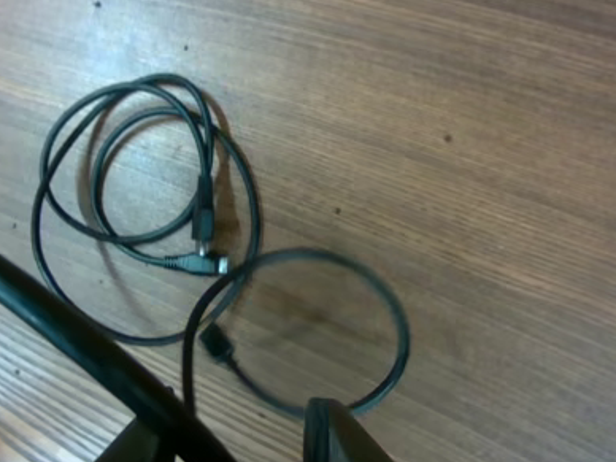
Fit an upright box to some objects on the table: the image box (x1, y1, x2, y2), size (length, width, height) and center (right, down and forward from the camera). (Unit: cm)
black USB cable: [30, 75, 262, 306], [17.8, 14.8, 2.0], [-12.4, -3.5, 34.4] cm

